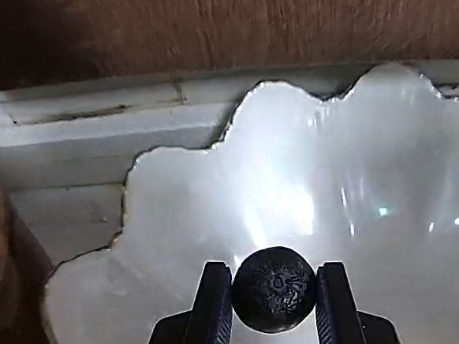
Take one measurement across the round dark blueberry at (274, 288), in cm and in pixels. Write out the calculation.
Actual span: about 2.2 cm
Opposite edges: (274, 247), (274, 333)
Span in pixels = 333 - 247 = 86 px
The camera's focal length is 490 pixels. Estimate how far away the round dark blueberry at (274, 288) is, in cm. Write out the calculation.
Distance = focal length * actual span / span in pixels = 490 * 2.2 / 86 = 12.5 cm
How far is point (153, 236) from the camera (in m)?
0.19
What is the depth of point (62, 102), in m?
0.25
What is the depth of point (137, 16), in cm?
17.0
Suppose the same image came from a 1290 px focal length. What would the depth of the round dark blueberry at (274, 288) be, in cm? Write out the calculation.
Distance = focal length * actual span / span in pixels = 1290 * 2.2 / 86 = 33.0 cm
